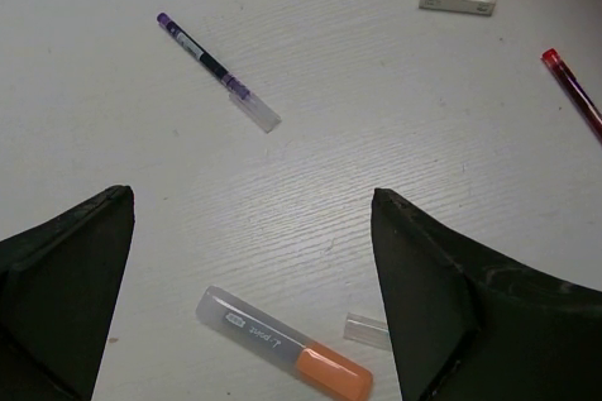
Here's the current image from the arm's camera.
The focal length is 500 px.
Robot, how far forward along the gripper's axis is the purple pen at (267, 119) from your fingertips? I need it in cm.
17.0 cm
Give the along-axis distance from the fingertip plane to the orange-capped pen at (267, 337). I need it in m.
0.023 m
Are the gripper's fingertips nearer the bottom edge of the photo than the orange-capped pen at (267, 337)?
no
